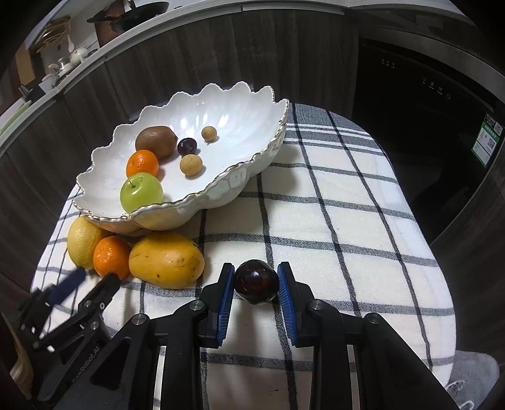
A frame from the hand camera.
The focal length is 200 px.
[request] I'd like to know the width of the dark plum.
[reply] 28 millimetres
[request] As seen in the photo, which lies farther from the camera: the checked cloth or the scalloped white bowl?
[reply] The scalloped white bowl
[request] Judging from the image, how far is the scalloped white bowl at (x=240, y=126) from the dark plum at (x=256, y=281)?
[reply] 232 millimetres
